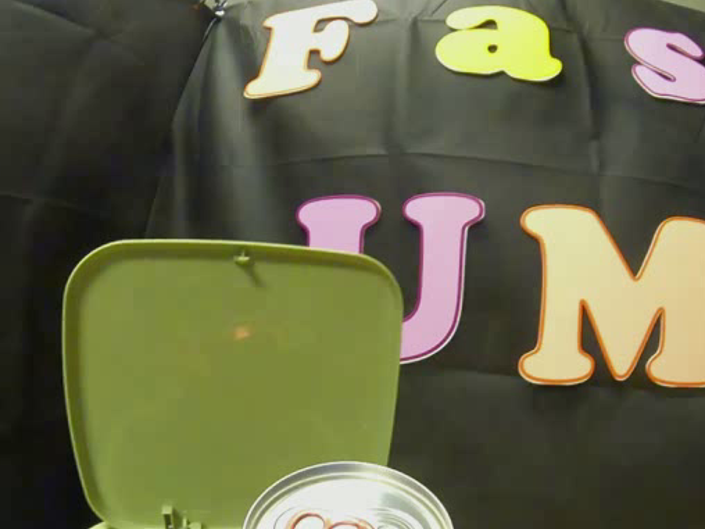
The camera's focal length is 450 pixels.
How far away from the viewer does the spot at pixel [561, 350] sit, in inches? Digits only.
24.0

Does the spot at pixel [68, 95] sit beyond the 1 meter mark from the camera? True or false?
false

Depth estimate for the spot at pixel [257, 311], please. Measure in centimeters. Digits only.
24.1

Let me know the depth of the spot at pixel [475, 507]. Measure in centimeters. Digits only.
59.9

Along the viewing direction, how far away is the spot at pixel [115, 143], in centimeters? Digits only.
78.7

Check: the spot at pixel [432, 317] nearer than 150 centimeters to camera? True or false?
true

